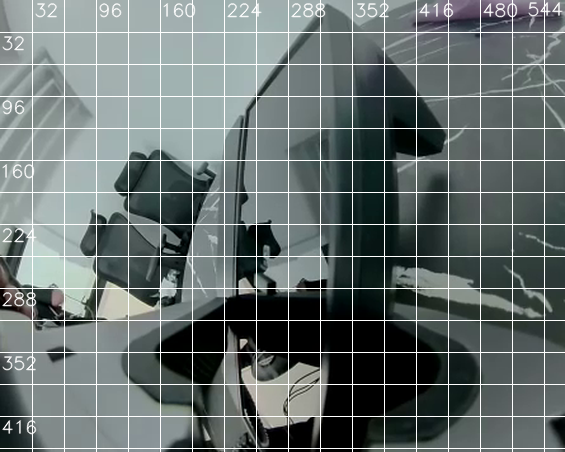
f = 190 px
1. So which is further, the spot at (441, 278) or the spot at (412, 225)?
The spot at (412, 225).
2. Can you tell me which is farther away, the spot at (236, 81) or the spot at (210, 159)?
The spot at (210, 159).
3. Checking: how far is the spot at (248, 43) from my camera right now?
44 centimetres.
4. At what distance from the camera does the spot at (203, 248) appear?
32 centimetres.
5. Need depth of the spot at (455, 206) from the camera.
9 centimetres.
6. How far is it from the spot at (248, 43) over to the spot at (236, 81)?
16 centimetres.
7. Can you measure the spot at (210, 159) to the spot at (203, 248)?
105 centimetres.
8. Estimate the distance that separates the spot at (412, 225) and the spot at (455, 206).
3 centimetres.
